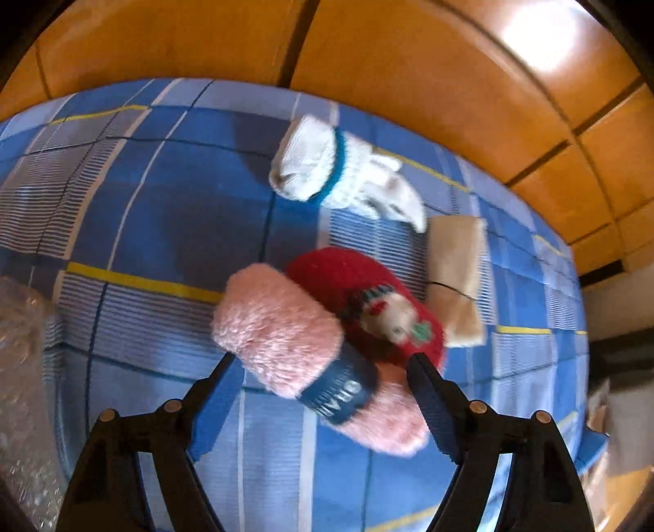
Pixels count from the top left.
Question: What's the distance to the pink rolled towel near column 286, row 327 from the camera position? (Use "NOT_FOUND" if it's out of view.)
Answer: 3.8 inches

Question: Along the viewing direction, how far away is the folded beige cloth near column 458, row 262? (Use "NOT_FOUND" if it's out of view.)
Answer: 6.8 inches

